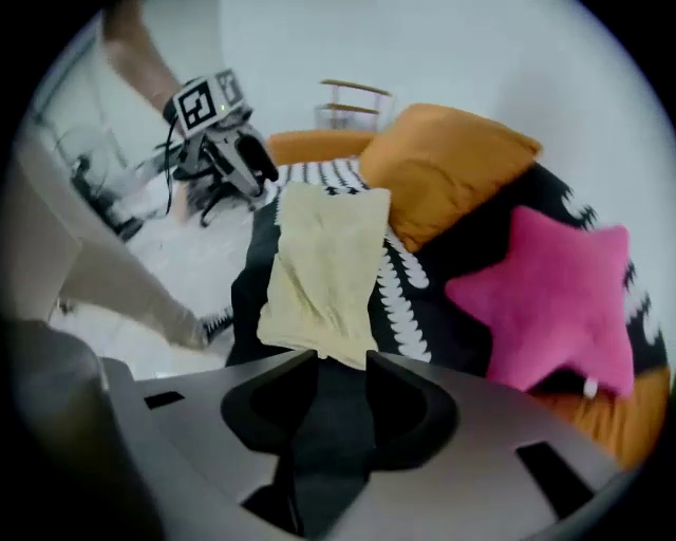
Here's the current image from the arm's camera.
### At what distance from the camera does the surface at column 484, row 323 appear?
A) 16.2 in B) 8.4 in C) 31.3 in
B)

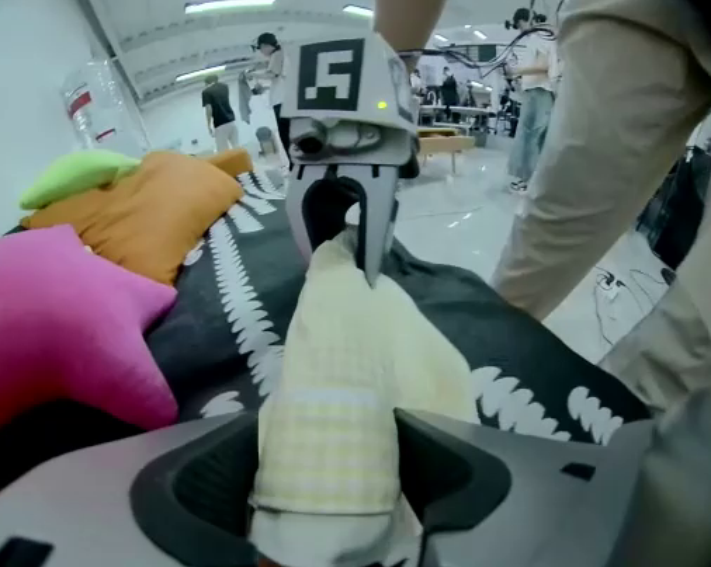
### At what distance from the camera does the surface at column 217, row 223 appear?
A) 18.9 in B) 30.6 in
A)

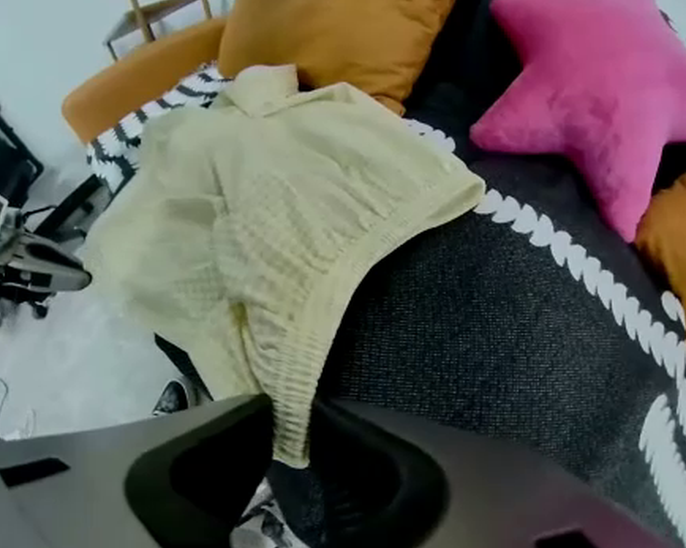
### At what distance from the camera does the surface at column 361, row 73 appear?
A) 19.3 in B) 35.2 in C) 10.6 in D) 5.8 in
C)

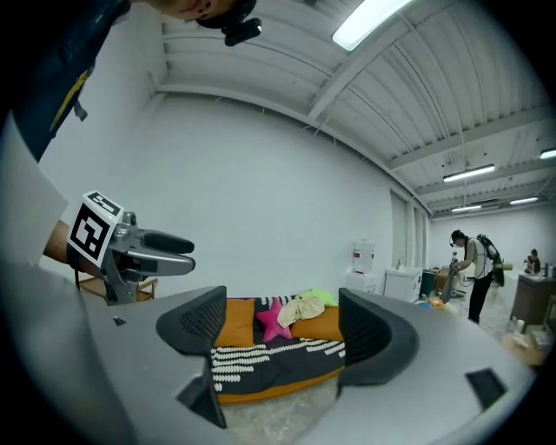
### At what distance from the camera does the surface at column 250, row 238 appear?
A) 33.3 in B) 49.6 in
B)

